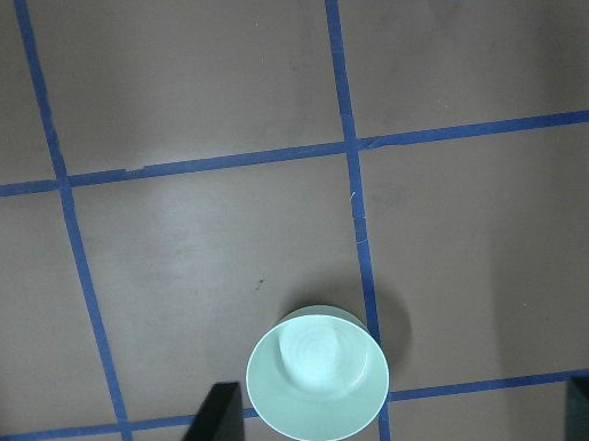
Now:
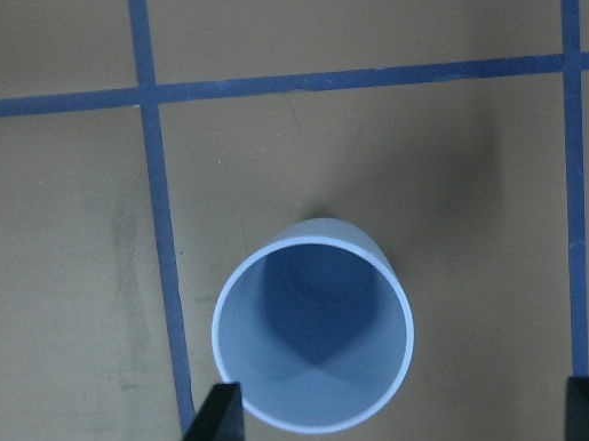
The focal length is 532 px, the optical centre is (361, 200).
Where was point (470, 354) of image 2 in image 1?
[553, 29]
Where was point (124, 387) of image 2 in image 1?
[295, 67]
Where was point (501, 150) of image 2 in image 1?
out of view
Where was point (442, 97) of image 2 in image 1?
out of view
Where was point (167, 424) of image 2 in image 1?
[328, 95]
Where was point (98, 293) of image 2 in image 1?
out of view
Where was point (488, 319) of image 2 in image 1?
out of view
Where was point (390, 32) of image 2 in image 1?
out of view
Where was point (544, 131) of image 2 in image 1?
out of view
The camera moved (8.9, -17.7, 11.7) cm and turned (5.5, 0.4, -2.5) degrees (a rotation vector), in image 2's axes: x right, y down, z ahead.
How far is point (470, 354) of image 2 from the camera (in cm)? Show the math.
Same point in image 1: (553, 29)
Lens distortion: small
Without the rotation = (553, 29) rotated by (-5.5, -0.4, 2.5) degrees = (550, 92)
Shift in y = 92 − 354 = -262 px
Pixels from centre = 92 − 200 = -108 px
Depth = (focal length × move down − pixels from centre × move ahead) / shift = (532 × (-17.7) − (-108) × 11.7) / (-262) = (-9416.4 − (-1263.6)) / (-262) = -8152.8 / (-262) = 31.1 cm
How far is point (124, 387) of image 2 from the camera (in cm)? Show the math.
Same point in image 1: (295, 67)
Lens distortion: small
Without the rotation = (295, 67) rotated by (-5.5, -0.4, 2.5) degrees = (297, 117)
Shift in y = 117 − 387 = -270 px
Pixels from centre = 117 − 200 = -83 px
Depth = (focal length × move down − pixels from centre × move ahead) / shift = (532 × (-17.7) − (-83) × 11.7) / (-270) = (-9416.4 − (-971.1)) / (-270) = -8445.3 / (-270) = 31.3 cm
